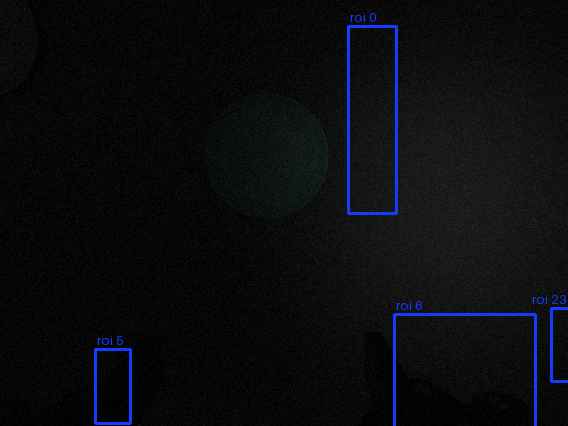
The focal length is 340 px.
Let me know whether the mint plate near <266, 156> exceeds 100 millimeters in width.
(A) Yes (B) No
(A)
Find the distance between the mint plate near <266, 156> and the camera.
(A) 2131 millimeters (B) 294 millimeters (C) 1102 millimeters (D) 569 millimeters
(D)
